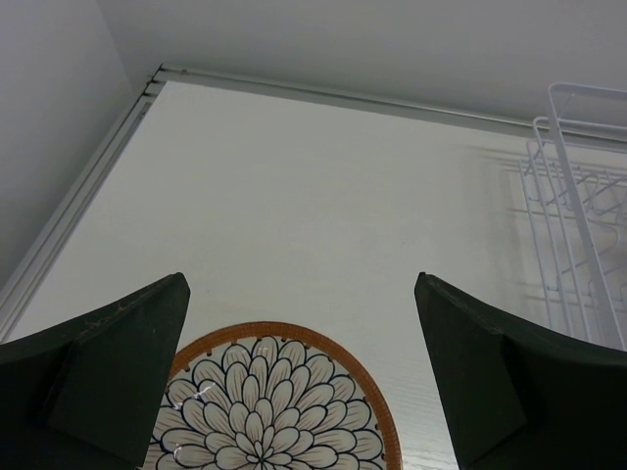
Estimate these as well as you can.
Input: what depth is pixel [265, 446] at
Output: The depth is 0.293 metres.
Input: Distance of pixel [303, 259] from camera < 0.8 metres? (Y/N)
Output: Y
